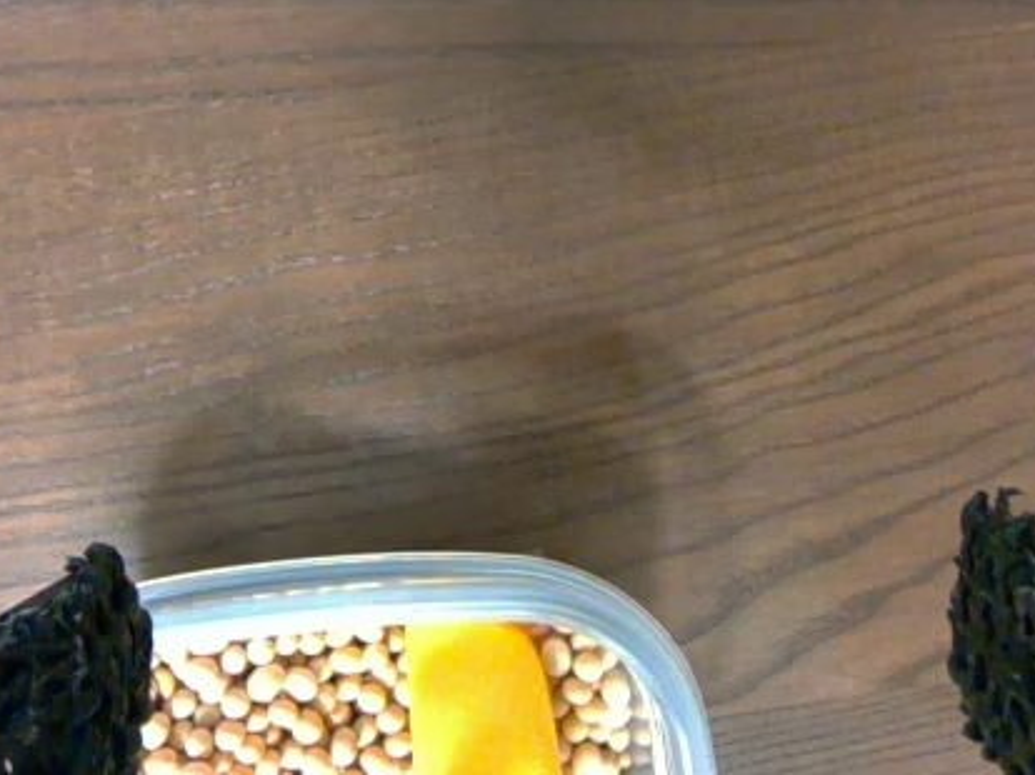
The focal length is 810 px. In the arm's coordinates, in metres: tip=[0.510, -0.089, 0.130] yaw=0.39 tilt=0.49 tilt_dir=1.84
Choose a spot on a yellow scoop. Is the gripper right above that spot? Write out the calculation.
Yellow scoop: at (478, 688)
Where the gripper would land: (494, 469)
Error right in the picture ≈ -0.004 m
Error up in the picture ≈ -0.038 m
Picture right, in the arm's axes = (cos(yaw), sin(yaw)) = (cos(0.39), sin(0.39)) = (0.925, 0.380)
Picture up, in the arm's axes = (-sin(yaw), cos(yaw)) = (-0.380, 0.925)
Move = error right × picture right + error up × picture up = -0.004 × (0.925, 0.380) + (-0.038) × (-0.380, 0.925) = (0.011, -0.037) m
New position = tip + move = (0.510, -0.089) + (0.011, -0.037) = (0.521, -0.126) m
Length of the move = √(0.011² + (-0.037)²) = 0.039 m
Lined up (within 0.02 m)? 0.039 ≥ 0.02, so no
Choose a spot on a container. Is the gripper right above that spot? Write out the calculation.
Container: at (386, 588)
Where the gripper would land: (494, 469)
Error right in the picture ≈ -0.023 m
Error up in the picture ≈ -0.016 m
Picture right, in the arm's axes = (cos(yaw), sin(yaw)) = (cos(0.39), sin(0.39)) = (0.925, 0.380)
Picture up, in the arm's axes = (-sin(yaw), cos(yaw)) = (-0.380, 0.925)
Move = error right × picture right + error up × picture up = -0.023 × (0.925, 0.380) + (-0.016) × (-0.380, 0.925) = (-0.015, -0.024) m
New position = tip + move = (0.510, -0.089) + (-0.015, -0.024) = (0.495, -0.113) m
Length of the move = √((-0.015)² + (-0.024)²) = 0.028 m
Lined up (within 0.02 m)? 0.028 ≥ 0.02, so no
